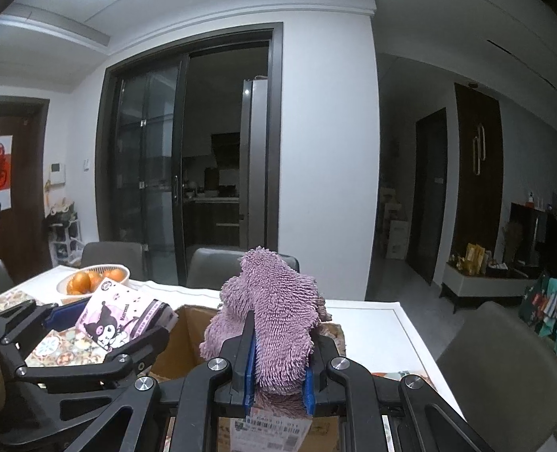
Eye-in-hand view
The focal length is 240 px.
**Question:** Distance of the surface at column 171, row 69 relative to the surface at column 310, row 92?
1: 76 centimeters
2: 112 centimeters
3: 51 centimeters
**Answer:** 2: 112 centimeters

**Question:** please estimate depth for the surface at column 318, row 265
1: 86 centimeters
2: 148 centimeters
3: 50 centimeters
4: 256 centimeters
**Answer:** 2: 148 centimeters

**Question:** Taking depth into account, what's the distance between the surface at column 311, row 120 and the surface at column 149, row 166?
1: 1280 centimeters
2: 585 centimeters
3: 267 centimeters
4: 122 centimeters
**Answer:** 4: 122 centimeters

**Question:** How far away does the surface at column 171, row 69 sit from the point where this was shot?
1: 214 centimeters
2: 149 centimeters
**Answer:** 2: 149 centimeters

